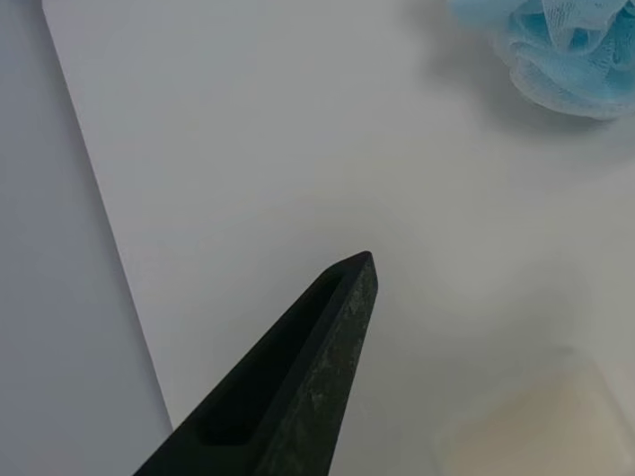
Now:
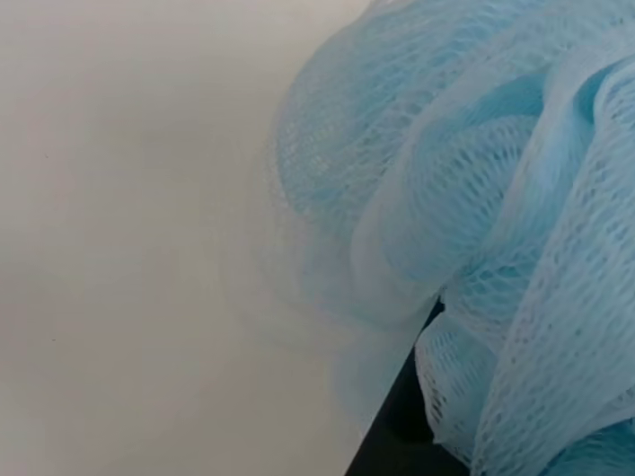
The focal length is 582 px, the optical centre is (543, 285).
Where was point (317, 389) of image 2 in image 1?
[464, 75]
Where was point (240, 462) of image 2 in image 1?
[407, 119]
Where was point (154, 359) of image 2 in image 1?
[377, 55]
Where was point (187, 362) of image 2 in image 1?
[395, 57]
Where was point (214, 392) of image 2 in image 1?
[404, 75]
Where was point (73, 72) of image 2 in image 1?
out of view
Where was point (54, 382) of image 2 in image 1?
[318, 66]
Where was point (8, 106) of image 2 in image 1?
out of view
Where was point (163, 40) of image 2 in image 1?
out of view
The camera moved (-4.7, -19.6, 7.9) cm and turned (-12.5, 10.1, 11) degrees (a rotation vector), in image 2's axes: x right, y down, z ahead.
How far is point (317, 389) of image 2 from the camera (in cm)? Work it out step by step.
In image 1: (464, 75)
Lens distortion: small
Corrected for the turn = (464, 75) rotated by (12.5, -10.1, -11) degrees = (281, -65)
Shift in y = -65 - 389 = -454 px
Pixels from centre = -65 - 285 = -350 px
Depth = (focal length * move down - pixels from centre * move ahead) / shift = (582 * (-19.6) - (-350) * 7.9) / (-454) = (-11407.2 - (-2765)) / (-454) = -8642.2 / (-454) = 19.0 cm
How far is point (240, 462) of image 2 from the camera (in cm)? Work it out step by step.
In image 1: (407, 119)
Lens distortion: small
Corrected for the turn = (407, 119) rotated by (12.5, -10.1, -11) degrees = (226, -1)
Shift in y = -1 - 462 = -463 px
Pixels from centre = -1 - 285 = -286 px
Depth = (focal length * move down - pixels from centre * move ahead) / shift = (582 * (-19.6) - (-286) * 7.9) / (-463) = (-11407.2 - (-2259.4)) / (-463) = -9147.8 / (-463) = 19.8 cm
